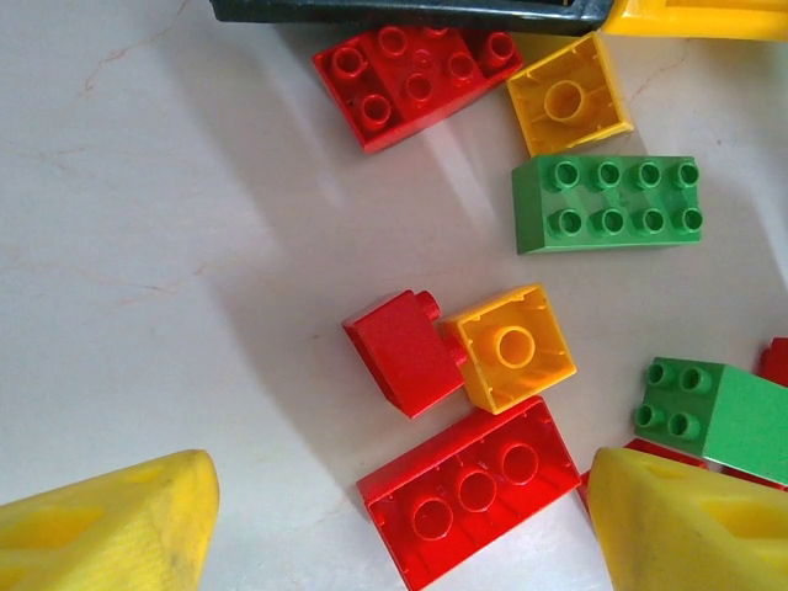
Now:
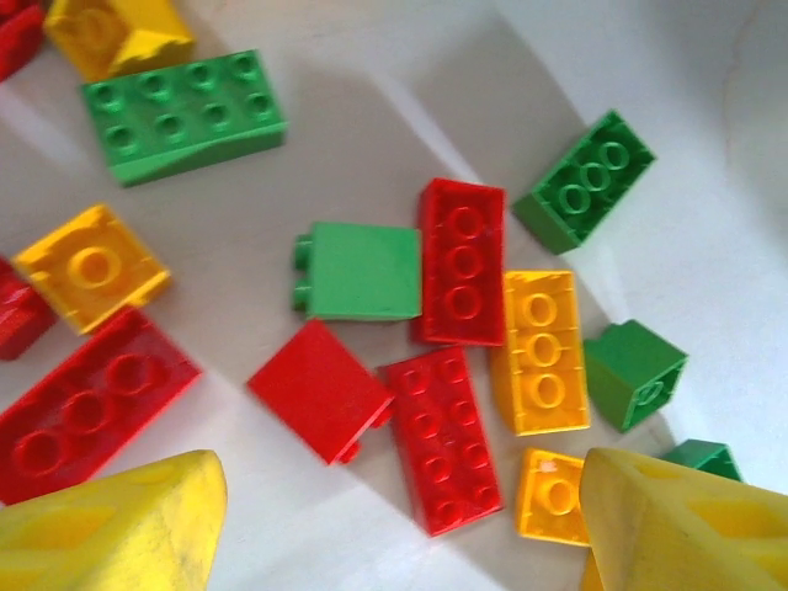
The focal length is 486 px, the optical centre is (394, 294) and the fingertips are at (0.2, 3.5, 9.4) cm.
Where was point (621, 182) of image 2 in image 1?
out of view
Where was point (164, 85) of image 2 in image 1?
[617, 177]
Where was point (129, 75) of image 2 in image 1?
[582, 155]
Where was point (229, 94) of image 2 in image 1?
[661, 198]
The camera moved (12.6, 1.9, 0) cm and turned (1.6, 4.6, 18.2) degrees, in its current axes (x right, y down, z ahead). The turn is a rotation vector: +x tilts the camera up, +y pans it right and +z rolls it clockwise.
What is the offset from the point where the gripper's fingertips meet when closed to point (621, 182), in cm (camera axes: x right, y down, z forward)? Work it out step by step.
Same point in image 1: out of view, so can't triangulate
Depth ≈ 21.8 cm
Right of the camera = (x − centre x) × depth / focal length = (621 − 394) × 21.8 / 486 = 10.2 cm
Down from the camera = (y − centre y) × depth / focal length = (182 − 294) × 21.8 / 486 = -5.0 cm
Offset = (right, down, depth) − fingertips = (10.2, -5.0, 21.8) − (0.2, 3.5, 9.4) = (10.0, -8.5, 12.4) cm
Between the fingers? no
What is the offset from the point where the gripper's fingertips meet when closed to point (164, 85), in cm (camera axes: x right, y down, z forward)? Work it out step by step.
Same point in image 1: (617, 177)
Lens distortion: small
Without the rotation = (617, 177) rotated by (-1.6, -4.6, -18.2) degrees = (527, 139)
Shift in x = 527 − 164 = 363 px
Pixels from centre = 527 − 394 = 133 px
Depth = (focal length × move right − pixels from centre × move ahead) / shift = (486 × 12.6 − 133 × 0) / 363 = (6123.6 − 0) / 363 = 6123.6 / 363 = 16.9 cm
Right of the camera ≈ -8.1 cm
Down from the camera ≈ -7.4 cm
Offset = (right, down, depth) − fingertips = (-8.1, -7.4, 16.9) − (0.2, 3.5, 9.4) = (-8.3, -10.9, 7.5) cm
Between the fingers? no
